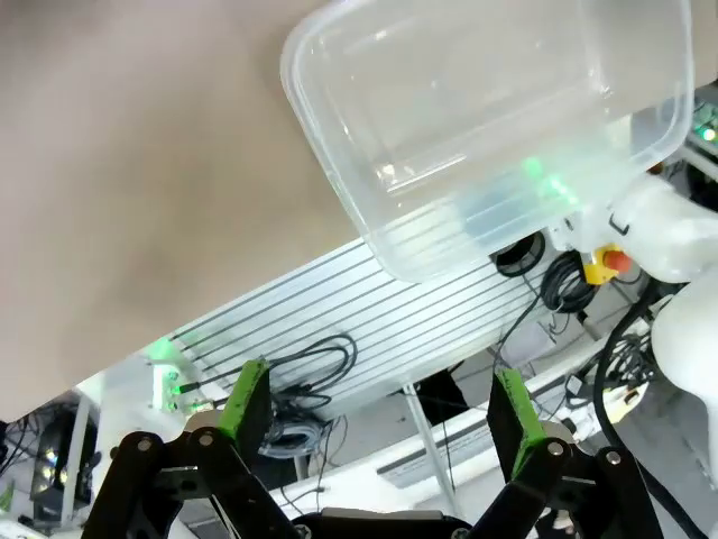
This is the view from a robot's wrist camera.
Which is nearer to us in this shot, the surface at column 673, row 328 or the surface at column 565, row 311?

The surface at column 673, row 328

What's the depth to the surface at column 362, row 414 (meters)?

About 0.848 m

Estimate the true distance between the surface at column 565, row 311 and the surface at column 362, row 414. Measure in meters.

About 0.482 m

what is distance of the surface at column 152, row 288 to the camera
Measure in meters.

About 0.370 m

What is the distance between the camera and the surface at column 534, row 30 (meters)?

About 0.295 m

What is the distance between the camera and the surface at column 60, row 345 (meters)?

About 0.380 m

